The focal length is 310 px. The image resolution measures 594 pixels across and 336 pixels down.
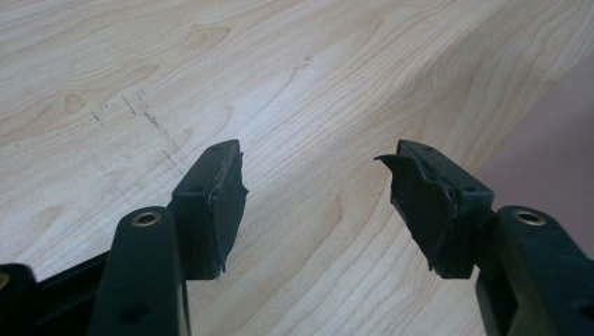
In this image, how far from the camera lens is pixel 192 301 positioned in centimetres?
16.0

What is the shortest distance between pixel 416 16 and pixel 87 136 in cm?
30.6

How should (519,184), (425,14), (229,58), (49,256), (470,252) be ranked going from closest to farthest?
(470,252) < (49,256) < (519,184) < (229,58) < (425,14)

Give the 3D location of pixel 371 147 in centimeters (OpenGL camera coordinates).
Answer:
(5.5, 1.5, -22.5)

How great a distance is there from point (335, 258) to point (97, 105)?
180mm

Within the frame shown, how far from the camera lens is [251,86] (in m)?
0.226

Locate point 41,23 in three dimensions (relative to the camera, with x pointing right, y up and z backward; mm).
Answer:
(-179, 102, -211)

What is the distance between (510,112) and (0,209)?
37.4cm

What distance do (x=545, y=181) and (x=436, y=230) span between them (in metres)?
0.137

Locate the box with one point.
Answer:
[559, 153]

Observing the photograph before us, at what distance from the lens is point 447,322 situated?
0.601 feet

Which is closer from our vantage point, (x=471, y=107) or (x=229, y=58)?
(x=229, y=58)

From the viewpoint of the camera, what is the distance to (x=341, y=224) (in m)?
0.195

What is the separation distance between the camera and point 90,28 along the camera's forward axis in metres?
0.218

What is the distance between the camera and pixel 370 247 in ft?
0.632

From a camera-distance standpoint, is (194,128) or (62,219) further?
(194,128)

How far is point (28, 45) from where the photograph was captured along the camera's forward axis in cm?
20.2

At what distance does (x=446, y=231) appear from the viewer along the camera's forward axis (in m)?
0.080
